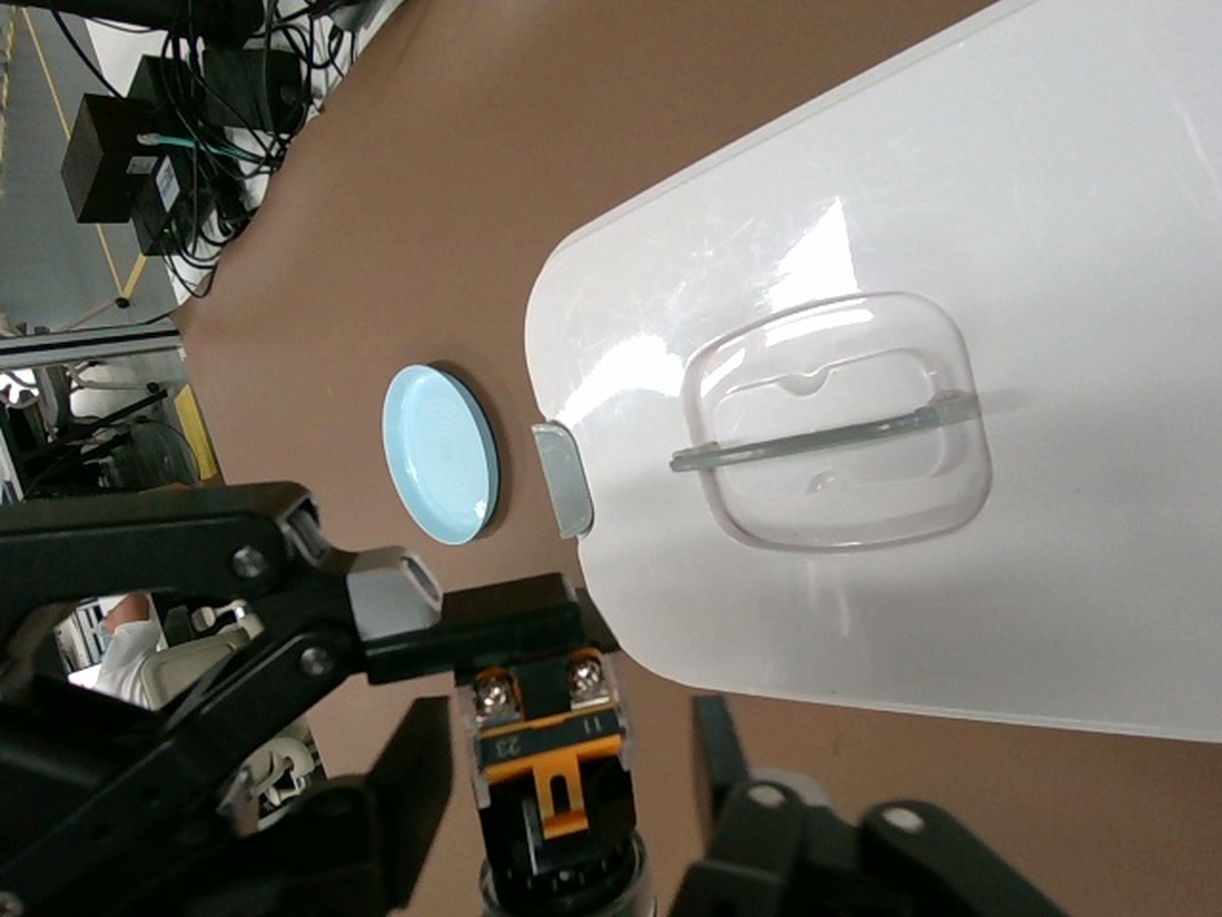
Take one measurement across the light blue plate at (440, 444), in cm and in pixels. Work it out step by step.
Physical size: about 18.6 cm
Edges: (412, 368), (470, 540)
Size in the image = sqrt((470 - 412)^2 + (540 - 368)^2) = 182 px
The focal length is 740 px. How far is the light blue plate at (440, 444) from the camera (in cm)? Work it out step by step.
Distance from the camera = focal length * physical size / size in the image = 740 * 18.6 / 182 = 75.6 cm
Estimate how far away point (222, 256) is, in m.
1.07
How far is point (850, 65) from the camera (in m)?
0.40
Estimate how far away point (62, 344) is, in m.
1.21
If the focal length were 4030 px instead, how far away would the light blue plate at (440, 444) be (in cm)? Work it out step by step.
Distance from the camera = focal length * physical size / size in the image = 4030 * 18.6 / 182 = 411.9 cm
